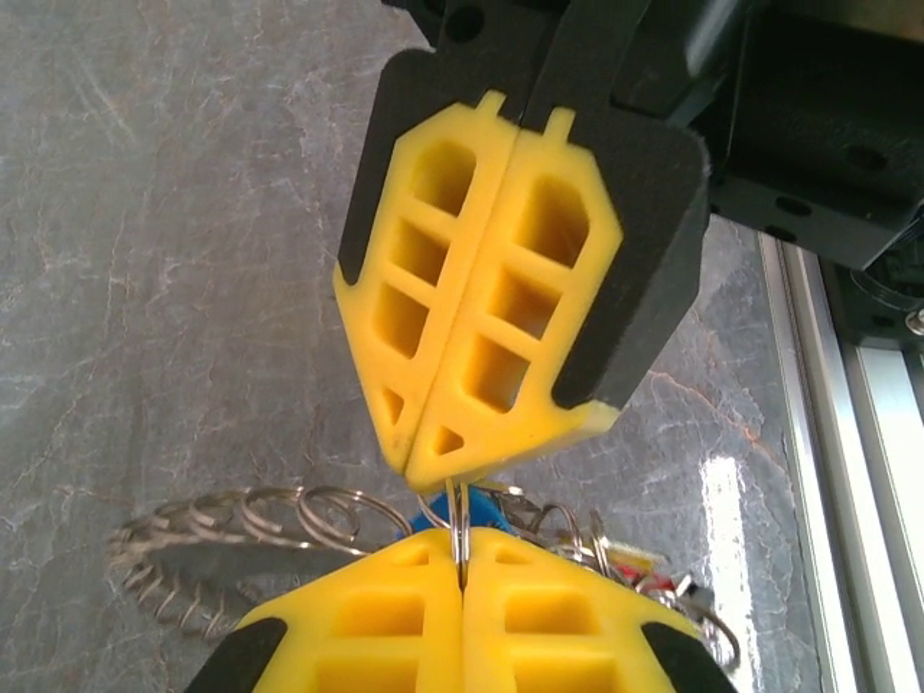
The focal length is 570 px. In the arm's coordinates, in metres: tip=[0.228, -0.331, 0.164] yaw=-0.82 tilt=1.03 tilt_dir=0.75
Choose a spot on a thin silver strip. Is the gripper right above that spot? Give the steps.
Thin silver strip: at (832, 643)
Spot straight below the gripper: (471, 650)
Error right in the picture ≈ 0.139 m
Error up in the picture ≈ 0.002 m
Picture right, in the arm's axes = (cos(yaw), sin(yaw)) = (cos(-0.82), sin(-0.82)) = (0.682, -0.731)
Picture up, in the arm's axes = (-sin(yaw), cos(yaw)) = (0.731, 0.682)
Move = error right × picture right + error up × picture up = 0.139 × (0.682, -0.731) + 0.002 × (0.731, 0.682) = (0.096, -0.100) m
Target = tip + move = (0.228, -0.331) + (0.096, -0.100) = (0.324, -0.431) m
Distance to move = √(0.096² + (-0.100)²) = 0.139 m
Lined up (within 0.02 m)? 0.139 ≥ 0.02, so no
